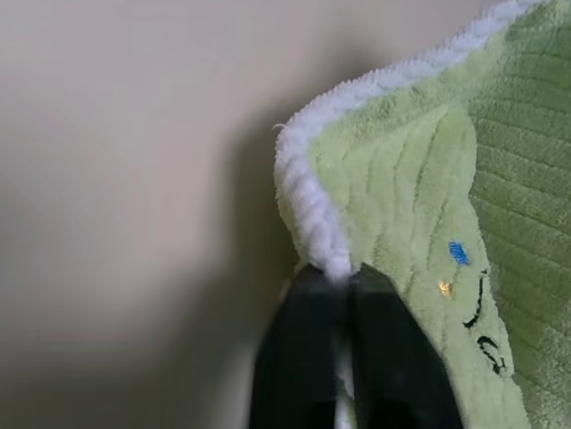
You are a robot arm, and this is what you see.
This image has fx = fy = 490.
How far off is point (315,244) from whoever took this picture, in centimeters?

Somewhere near 10.9 centimeters.

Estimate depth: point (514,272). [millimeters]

The depth is 184 millimeters.

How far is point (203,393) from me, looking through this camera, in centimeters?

Roughly 12.8 centimeters.

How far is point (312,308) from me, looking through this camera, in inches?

3.6 inches from the camera.

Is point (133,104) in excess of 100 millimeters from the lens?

yes

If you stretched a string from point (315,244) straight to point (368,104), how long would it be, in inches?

2.1 inches

